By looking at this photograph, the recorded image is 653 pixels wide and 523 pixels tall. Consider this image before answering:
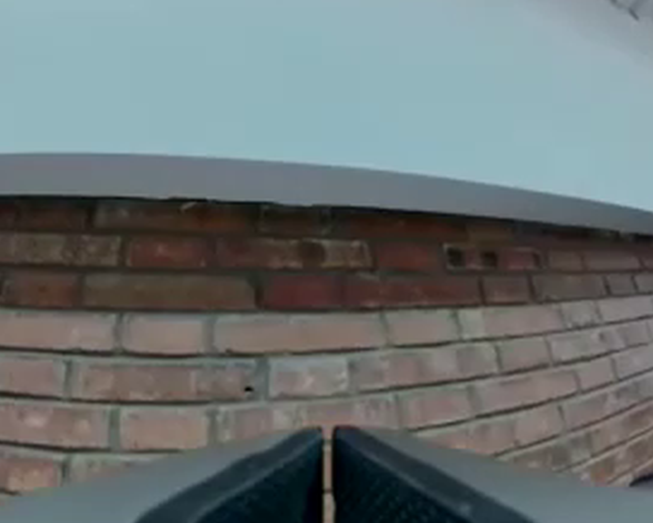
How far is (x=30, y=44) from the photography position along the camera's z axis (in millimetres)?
372

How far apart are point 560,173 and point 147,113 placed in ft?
2.01

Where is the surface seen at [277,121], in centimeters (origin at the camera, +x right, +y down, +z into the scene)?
(-5.9, -16.9, 41.4)

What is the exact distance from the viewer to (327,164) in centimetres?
40.8

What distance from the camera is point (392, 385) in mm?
471

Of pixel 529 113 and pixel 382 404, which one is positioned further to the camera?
pixel 529 113

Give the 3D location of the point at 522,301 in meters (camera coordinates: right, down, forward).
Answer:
(0.337, 0.069, 0.580)

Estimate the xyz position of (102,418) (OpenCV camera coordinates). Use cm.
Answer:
(-26.3, 18.6, 36.7)

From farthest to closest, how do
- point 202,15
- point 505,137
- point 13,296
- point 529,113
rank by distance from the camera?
point 529,113
point 505,137
point 202,15
point 13,296

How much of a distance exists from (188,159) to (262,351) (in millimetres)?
248

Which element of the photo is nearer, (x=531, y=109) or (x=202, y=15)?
(x=202, y=15)

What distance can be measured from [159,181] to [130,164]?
0.04 meters

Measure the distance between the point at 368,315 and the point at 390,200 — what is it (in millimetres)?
166

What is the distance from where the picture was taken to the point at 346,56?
0.50 metres

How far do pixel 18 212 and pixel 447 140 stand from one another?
2.053 feet

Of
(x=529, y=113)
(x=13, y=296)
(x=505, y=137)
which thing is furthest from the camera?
(x=529, y=113)

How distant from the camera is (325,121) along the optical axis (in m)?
0.43

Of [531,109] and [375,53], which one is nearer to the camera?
[375,53]

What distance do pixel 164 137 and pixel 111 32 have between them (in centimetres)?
22.5

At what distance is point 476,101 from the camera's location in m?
0.54

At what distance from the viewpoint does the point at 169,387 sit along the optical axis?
1.319 feet

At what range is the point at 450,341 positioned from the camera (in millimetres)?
517

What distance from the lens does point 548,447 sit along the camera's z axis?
1.590 feet
